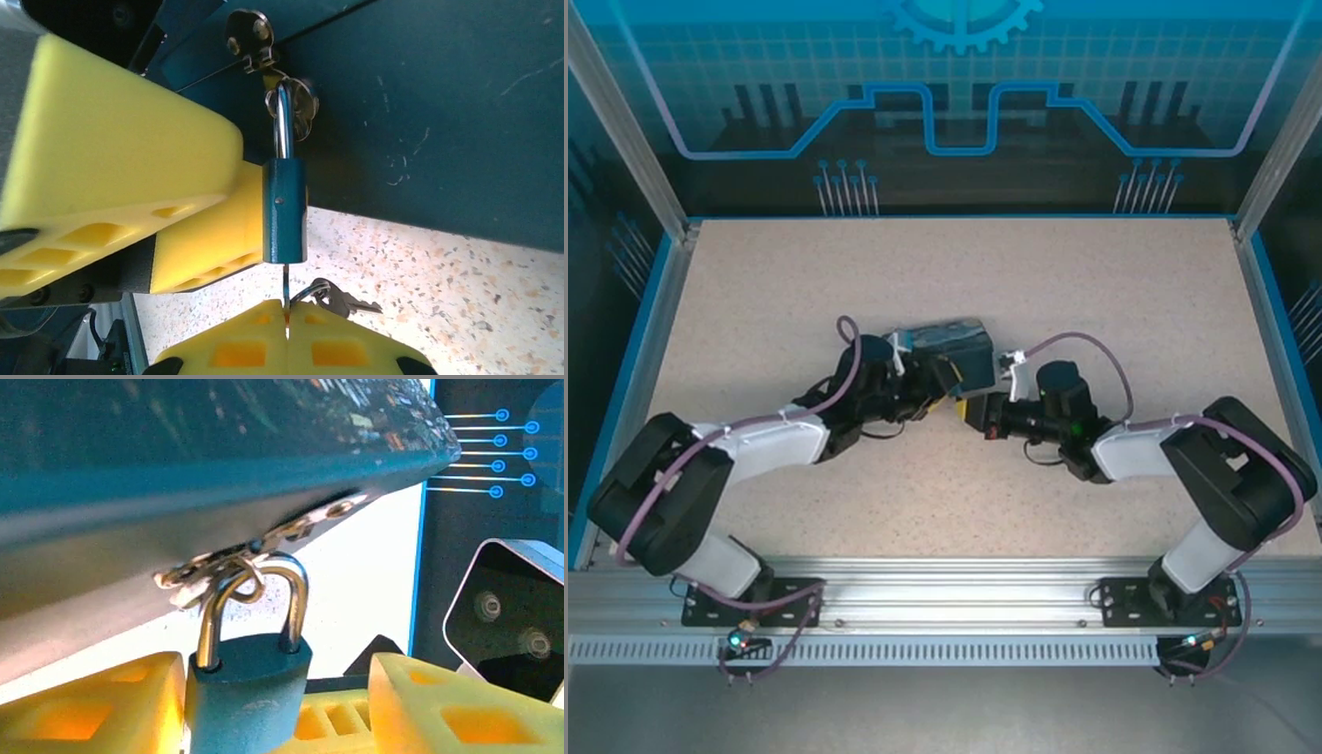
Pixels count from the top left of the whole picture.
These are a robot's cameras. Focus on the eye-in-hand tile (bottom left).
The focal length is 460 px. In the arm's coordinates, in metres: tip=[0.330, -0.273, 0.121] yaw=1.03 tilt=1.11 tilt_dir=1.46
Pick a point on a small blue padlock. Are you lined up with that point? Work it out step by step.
Small blue padlock: pixel (248, 694)
Going straight down, the gripper lands at: (276, 675)
Gap right in the image: about -0.009 m
Gap up in the image: about -0.001 m
Image right, in the arm's axes = (cos(yaw), sin(yaw)) = (cos(1.03), sin(1.03)) = (0.515, 0.857)
Image up, in the arm's axes = (-sin(yaw), cos(yaw)) = (-0.857, 0.515)
Move = gap right * image right + gap up * image up = -0.009 * (0.515, 0.857) + (-0.001) * (-0.857, 0.515) = (-0.004, -0.008) m
Goal = tip + move = (0.330, -0.273) + (-0.004, -0.008) = (0.326, -0.281) m
Distance to move = sqrt((-0.004)^2 + (-0.008)^2) = 0.009 m
Lined up (within 0.02 m)? 0.009 < 0.02, so yes
